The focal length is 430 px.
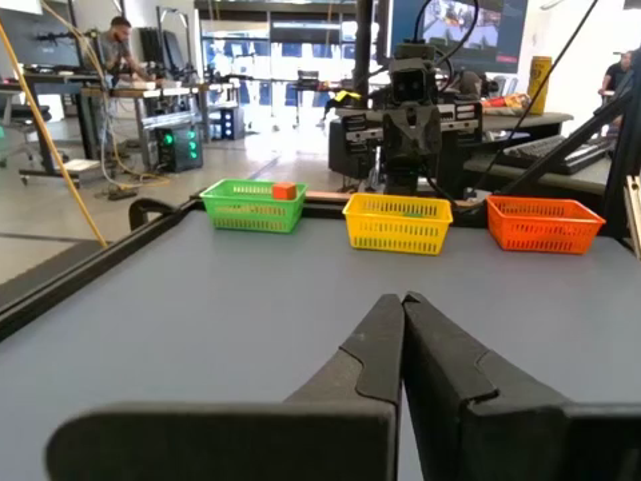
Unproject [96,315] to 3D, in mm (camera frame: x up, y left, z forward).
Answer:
(-77, 226, 459)

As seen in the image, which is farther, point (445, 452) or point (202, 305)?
point (202, 305)

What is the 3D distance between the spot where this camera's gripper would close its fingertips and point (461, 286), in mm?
437

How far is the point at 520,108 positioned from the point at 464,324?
0.890 metres

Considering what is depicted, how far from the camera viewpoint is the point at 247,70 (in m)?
4.408

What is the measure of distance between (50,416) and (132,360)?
7.4cm

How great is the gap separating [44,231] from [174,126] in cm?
167.4

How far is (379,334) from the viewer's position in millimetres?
80

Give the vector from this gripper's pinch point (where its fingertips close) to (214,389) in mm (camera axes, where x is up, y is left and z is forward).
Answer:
(-98, 104, 242)

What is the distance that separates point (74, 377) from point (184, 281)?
0.181 m

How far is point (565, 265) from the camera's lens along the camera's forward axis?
22.42 inches

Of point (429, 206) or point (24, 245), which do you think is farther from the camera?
point (24, 245)

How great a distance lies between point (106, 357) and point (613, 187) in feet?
2.419

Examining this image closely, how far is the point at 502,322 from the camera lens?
0.435 meters

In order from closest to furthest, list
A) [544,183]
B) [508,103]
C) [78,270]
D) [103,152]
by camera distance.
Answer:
1. [78,270]
2. [544,183]
3. [508,103]
4. [103,152]

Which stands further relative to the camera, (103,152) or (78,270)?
(103,152)

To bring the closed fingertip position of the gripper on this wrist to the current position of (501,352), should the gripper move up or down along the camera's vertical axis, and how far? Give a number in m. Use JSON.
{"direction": "down", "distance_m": 0.084}

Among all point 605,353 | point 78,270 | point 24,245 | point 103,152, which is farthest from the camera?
point 103,152

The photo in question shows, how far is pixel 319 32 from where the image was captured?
4.205m

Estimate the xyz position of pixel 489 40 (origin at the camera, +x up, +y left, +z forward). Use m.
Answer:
(1.257, -1.064, 2.631)

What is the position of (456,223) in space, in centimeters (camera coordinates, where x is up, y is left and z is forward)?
(2.9, -23.5, 72.9)

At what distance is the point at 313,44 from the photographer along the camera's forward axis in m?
4.249

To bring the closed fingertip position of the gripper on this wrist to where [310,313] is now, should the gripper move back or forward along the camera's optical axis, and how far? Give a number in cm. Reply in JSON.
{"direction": "forward", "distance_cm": 35.4}

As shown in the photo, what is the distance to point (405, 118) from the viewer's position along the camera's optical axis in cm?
53.3

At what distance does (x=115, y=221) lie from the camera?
3.421 meters

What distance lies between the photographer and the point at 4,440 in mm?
305

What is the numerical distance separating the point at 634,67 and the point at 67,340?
805 mm
